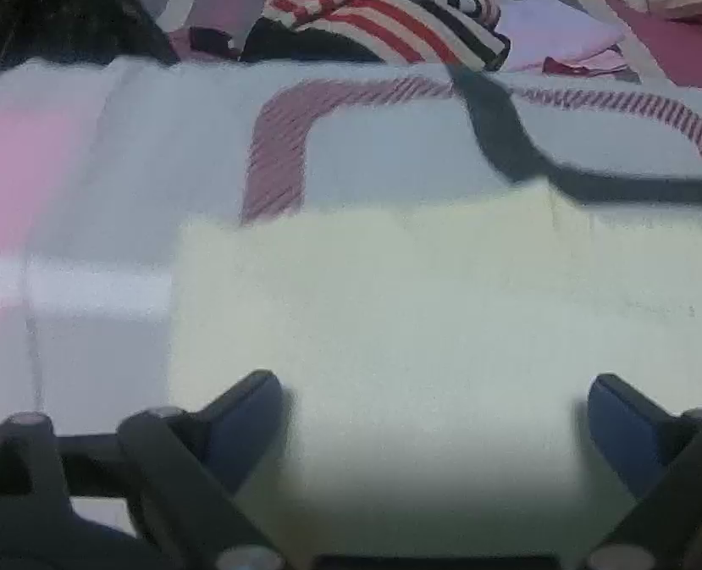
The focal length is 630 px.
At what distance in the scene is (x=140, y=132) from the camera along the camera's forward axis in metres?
0.290

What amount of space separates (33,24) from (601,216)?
64.0 centimetres

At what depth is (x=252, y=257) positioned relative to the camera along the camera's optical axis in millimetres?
230

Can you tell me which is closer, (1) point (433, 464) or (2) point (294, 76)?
(1) point (433, 464)

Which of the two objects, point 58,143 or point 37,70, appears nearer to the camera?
point 58,143

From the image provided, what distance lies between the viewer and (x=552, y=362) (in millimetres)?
200

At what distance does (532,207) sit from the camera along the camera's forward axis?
9.77 inches

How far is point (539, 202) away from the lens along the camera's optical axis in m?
0.249

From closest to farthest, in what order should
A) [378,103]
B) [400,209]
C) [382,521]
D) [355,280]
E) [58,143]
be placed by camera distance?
[382,521] → [355,280] → [400,209] → [58,143] → [378,103]

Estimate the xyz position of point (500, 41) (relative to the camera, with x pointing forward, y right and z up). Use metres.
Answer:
(0.712, 0.177, 0.296)

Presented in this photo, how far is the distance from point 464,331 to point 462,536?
73 millimetres

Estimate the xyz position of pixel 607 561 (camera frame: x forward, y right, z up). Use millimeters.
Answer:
(60, 27, -31)

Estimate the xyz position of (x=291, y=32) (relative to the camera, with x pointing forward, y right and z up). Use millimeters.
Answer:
(722, -78, 303)

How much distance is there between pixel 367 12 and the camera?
70.2 cm

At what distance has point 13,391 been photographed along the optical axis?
0.608 feet

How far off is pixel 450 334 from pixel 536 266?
0.048 metres

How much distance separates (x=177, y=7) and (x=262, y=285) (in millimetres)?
1035

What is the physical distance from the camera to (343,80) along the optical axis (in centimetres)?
32.9

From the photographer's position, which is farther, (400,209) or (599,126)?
(599,126)

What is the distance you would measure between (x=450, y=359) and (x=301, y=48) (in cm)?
59.3

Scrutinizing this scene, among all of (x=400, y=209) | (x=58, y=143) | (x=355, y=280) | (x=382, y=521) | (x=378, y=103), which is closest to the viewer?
(x=382, y=521)

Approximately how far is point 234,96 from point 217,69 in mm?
35

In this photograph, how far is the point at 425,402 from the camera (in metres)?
0.190
